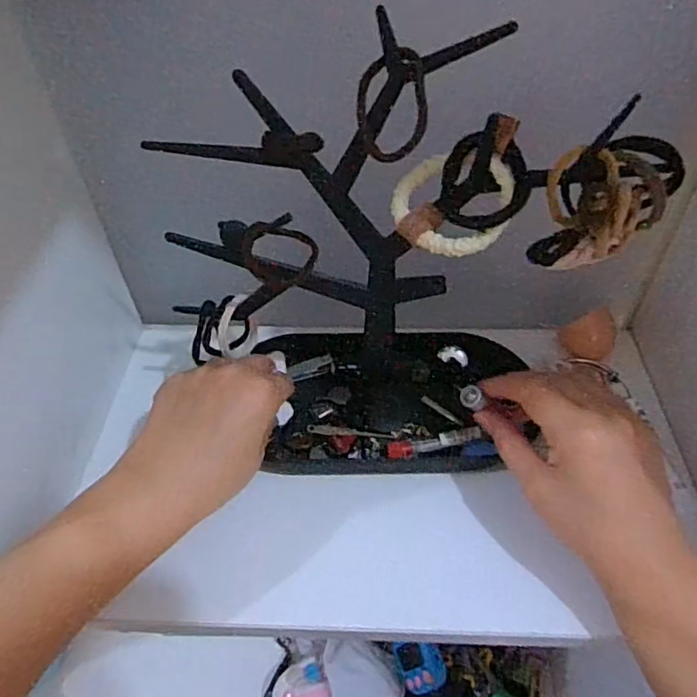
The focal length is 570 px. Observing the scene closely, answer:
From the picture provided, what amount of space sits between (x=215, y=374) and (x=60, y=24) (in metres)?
0.22

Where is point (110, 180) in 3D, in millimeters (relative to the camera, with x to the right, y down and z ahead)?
(-170, -120, 408)

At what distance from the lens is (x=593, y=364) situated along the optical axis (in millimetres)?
438

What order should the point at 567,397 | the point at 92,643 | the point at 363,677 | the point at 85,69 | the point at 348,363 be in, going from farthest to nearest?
the point at 92,643 → the point at 363,677 → the point at 348,363 → the point at 85,69 → the point at 567,397

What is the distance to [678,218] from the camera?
0.39 metres

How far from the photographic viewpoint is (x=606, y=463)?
0.29 m

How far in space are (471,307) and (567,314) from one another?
0.244ft

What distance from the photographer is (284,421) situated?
40.9cm

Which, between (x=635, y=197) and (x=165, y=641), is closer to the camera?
(x=635, y=197)

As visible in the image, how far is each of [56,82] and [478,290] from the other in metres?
0.33

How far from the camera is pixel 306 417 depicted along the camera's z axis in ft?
1.35

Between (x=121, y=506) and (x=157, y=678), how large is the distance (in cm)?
51.2

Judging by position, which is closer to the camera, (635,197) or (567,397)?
(635,197)

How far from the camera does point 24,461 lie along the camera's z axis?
1.106 ft

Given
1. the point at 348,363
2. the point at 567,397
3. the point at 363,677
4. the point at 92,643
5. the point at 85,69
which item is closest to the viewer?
the point at 567,397

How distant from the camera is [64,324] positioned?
379mm

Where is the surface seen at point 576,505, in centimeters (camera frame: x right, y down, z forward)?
(11.9, 8.2, 29.8)

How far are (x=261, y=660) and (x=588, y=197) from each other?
0.64 metres

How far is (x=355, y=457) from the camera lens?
390 mm

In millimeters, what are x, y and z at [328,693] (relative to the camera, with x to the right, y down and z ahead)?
(-22, 378, 625)

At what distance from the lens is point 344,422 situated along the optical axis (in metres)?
0.41

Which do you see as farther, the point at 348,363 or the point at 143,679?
the point at 143,679

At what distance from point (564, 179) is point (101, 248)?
31.8cm
